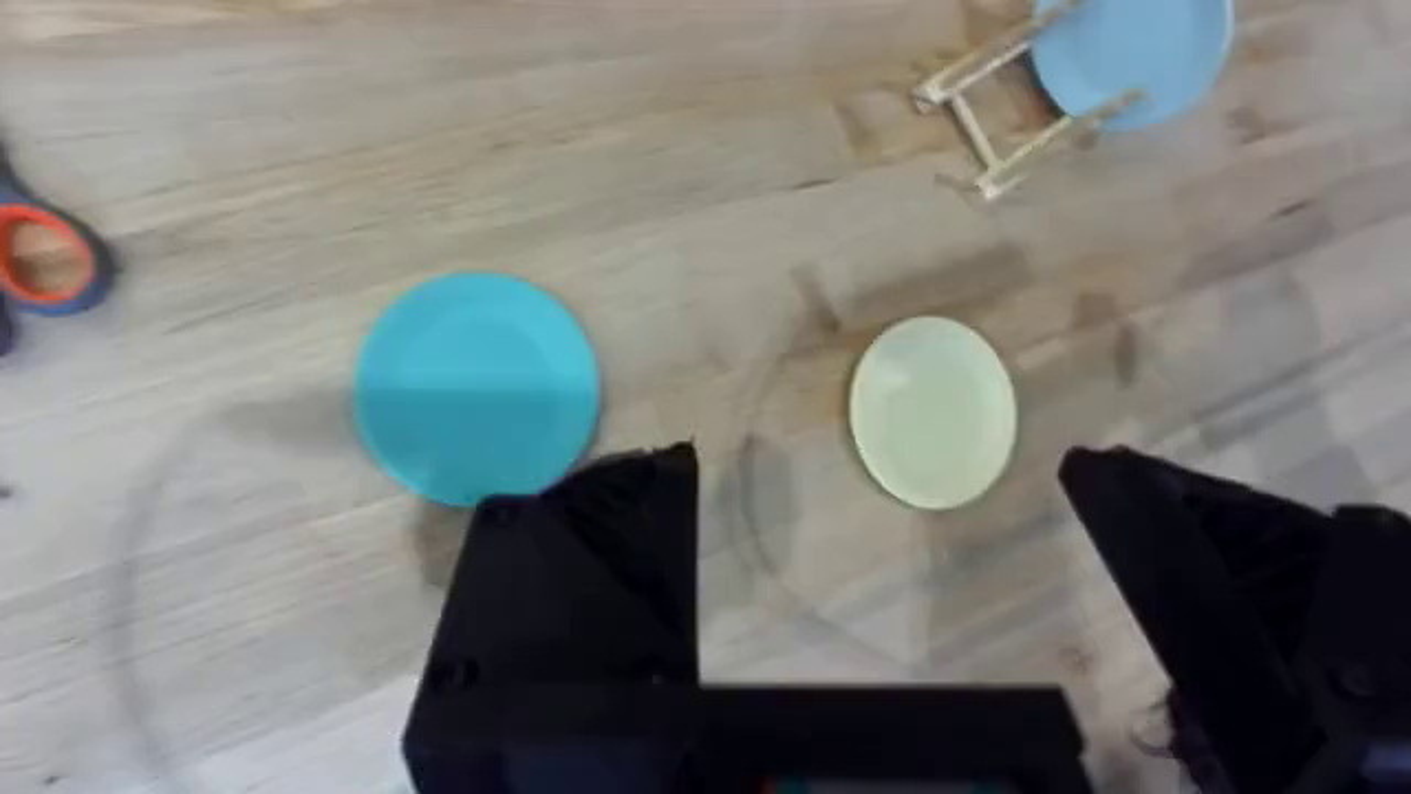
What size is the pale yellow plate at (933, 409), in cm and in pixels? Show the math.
True span ~ 11.4 cm
Edge pixels: (932, 318), (932, 508)
Apparent span = 508 - 318 = 190 px
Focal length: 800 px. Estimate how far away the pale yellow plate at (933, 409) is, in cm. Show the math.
Distance = focal length * true span / apparent span = 800 * 11.4 / 190 = 48.0 cm
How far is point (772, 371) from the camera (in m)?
0.45
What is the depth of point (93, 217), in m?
0.35
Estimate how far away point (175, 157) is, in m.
0.36
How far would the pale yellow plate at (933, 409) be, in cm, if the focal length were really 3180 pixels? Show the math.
Distance = focal length * true span / apparent span = 3180 * 11.4 / 190 = 190.8 cm
